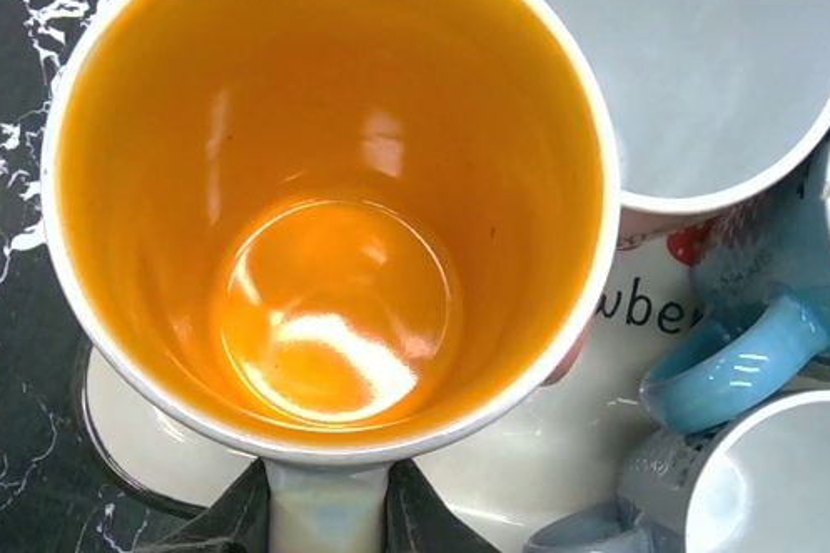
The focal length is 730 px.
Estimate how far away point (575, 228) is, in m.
0.114
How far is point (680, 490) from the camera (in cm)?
17.1
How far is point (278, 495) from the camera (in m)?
0.123
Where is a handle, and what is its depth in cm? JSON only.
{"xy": [715, 378], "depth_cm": 16.6}
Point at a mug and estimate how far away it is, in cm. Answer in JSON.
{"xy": [331, 174], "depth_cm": 15.3}
